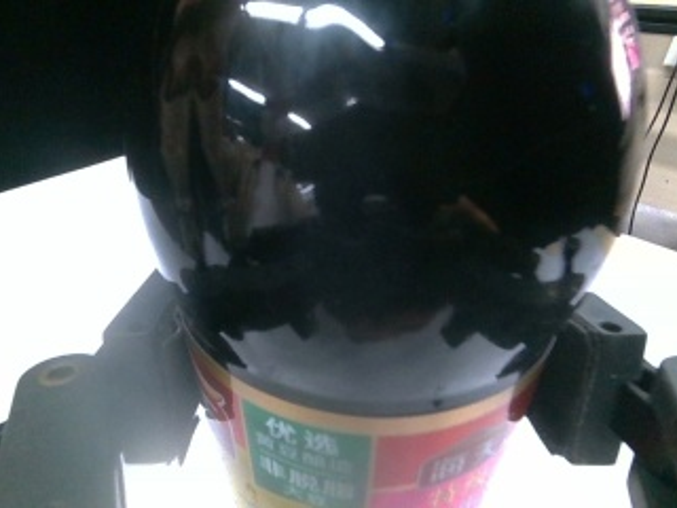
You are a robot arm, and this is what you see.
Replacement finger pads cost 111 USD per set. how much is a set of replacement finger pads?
A set costs 111 USD.
If I'm looking through this camera, how far away is pixel (460,451) in cm? Round it. Reply in plain English.
In this image, the depth of pixel (460,451) is roughly 7 cm.
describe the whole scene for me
A dark, shiny bottle fills most of the view, with bright lights reflecting off it and a colourful label with Chinese text near the bottom. Black gripper fingers sit on both sides of it. Behind is a bright white surface, with a dark area at upper left and some thin cables at the right.
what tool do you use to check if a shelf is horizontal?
A spirit level
How far is the bottle located at (390,212) from me, looking through this camera in cm? Round it. Reply in plain English.
The distance between the lens and the bottle located at (390,212) is 4 cm.
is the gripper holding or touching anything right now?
Yes, its fingers are on either side of a dark bottle and look to be gripping it.
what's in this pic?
A close-up of a dark, glossy bottle with a red, green and gold label in Chinese, between black gripper fingers over a white surface.
